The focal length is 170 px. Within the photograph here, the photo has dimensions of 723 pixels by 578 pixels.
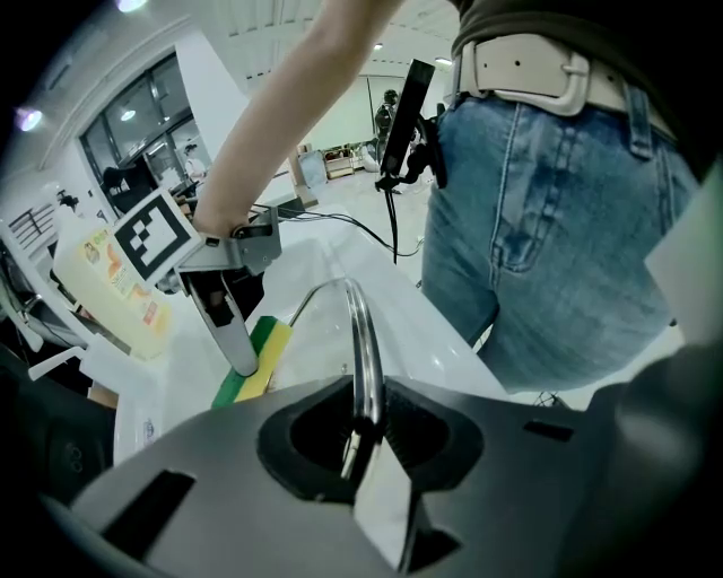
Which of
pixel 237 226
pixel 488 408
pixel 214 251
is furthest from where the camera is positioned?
pixel 237 226

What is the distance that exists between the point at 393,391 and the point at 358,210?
79.14 inches

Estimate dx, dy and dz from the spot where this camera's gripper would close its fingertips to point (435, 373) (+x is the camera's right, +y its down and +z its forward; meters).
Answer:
(0.049, 0.012, 0.011)

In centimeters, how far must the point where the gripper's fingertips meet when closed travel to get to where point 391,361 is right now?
3.5

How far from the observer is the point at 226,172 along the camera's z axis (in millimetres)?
118

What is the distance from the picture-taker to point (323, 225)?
0.309 m

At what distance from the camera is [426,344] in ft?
0.446

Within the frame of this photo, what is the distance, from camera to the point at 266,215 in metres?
0.169

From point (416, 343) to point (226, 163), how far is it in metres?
0.247

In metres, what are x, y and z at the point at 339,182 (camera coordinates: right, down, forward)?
(-0.396, -1.790, 2.539)

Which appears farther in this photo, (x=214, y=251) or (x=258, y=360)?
(x=258, y=360)

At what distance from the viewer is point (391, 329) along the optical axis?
0.514 ft

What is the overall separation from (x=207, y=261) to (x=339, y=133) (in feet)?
10.636

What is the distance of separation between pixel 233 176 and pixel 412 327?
0.735ft

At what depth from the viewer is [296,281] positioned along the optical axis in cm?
33.5

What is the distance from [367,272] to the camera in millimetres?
209

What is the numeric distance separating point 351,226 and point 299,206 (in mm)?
435

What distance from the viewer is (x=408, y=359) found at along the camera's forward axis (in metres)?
0.135

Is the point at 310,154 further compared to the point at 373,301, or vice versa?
the point at 310,154

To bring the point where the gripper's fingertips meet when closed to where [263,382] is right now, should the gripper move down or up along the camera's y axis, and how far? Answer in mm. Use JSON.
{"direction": "down", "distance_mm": 45}

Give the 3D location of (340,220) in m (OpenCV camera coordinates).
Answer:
(-0.042, -0.130, 0.303)

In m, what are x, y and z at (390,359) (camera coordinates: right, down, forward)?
(0.023, 0.061, 0.141)

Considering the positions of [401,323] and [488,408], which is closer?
[488,408]

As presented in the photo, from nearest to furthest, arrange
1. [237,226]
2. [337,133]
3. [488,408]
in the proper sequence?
[488,408] → [237,226] → [337,133]

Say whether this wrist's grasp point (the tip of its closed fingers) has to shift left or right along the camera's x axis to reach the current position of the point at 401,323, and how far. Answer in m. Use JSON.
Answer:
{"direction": "right", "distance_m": 0.028}

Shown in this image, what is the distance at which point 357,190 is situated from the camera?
2.215 m

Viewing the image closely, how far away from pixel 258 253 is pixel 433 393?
19.4cm
